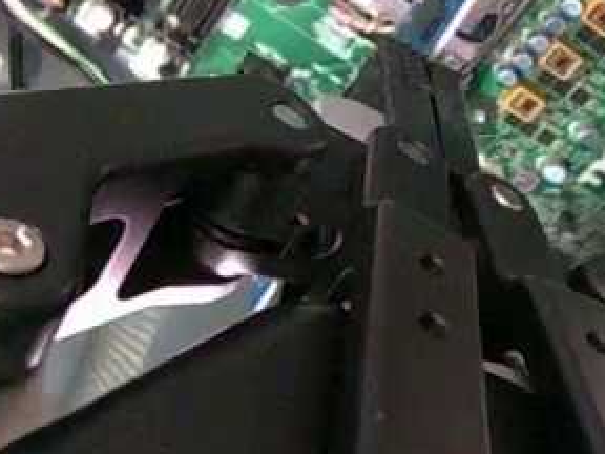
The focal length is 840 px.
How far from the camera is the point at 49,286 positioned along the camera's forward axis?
0.246 ft

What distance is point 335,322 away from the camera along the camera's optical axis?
91 millimetres

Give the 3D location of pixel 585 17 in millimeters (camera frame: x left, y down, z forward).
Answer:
(-85, -62, 241)

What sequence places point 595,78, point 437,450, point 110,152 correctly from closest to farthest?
1. point 437,450
2. point 110,152
3. point 595,78

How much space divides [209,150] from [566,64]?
180 millimetres

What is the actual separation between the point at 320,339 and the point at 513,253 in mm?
41

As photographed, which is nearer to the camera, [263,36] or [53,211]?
[53,211]

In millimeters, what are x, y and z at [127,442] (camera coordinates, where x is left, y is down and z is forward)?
(14, 17, 69)

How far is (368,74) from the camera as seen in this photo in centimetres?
16.1

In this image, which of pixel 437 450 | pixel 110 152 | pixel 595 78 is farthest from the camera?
pixel 595 78

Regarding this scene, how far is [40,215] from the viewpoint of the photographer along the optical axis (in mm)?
81

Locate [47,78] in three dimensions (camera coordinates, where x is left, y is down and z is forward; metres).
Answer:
(0.089, -0.052, 0.293)

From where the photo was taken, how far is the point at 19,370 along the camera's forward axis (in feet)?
0.255

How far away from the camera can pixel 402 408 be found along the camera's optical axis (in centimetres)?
7.4

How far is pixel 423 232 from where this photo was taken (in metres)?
0.102

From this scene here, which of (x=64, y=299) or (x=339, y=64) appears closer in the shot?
(x=64, y=299)

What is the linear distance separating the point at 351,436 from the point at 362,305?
0.019 m

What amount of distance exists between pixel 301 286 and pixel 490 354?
2.7 cm

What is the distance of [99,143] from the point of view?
9.4cm

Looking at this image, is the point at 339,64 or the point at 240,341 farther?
the point at 339,64

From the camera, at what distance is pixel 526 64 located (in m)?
0.251

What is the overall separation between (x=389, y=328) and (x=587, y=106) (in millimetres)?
209

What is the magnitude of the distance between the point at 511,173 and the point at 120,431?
234 mm
